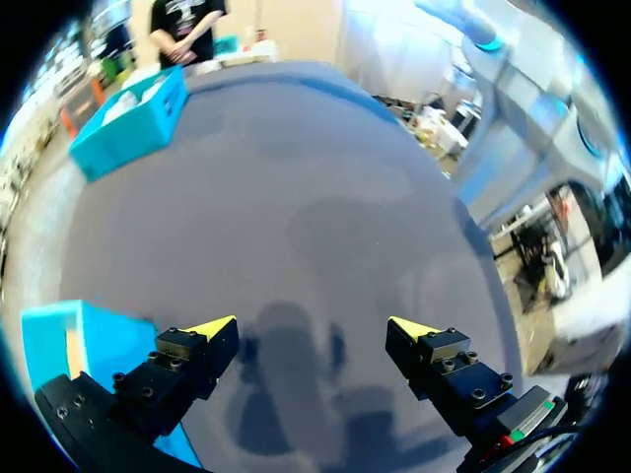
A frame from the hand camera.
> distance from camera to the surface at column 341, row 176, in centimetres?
Roughly 37.1 cm.
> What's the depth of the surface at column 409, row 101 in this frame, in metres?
Around 2.140 m.
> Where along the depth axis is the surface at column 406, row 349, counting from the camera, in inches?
Roughly 3.2 in.
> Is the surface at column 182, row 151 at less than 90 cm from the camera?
yes
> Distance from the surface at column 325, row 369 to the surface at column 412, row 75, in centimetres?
Just about 296.0 cm.
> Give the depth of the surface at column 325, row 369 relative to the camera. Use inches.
I'd estimate 8.9 in.
